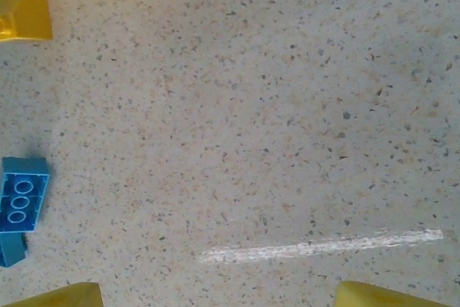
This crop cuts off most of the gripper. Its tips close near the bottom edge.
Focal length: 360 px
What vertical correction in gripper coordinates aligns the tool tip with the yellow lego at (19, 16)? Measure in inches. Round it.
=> Shift 2 in up.
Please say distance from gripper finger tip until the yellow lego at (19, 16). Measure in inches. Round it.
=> 9 in from the fingertips.
